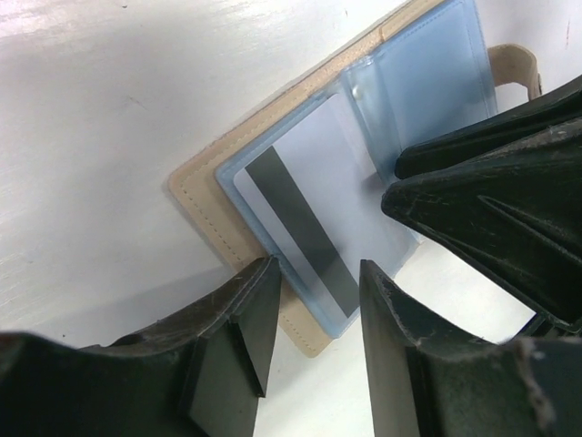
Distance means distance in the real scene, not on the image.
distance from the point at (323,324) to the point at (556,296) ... 9.4 centimetres.
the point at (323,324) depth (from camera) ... 17.7 centimetres.
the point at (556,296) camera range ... 12.5 centimetres.
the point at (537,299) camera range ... 12.8 centimetres.
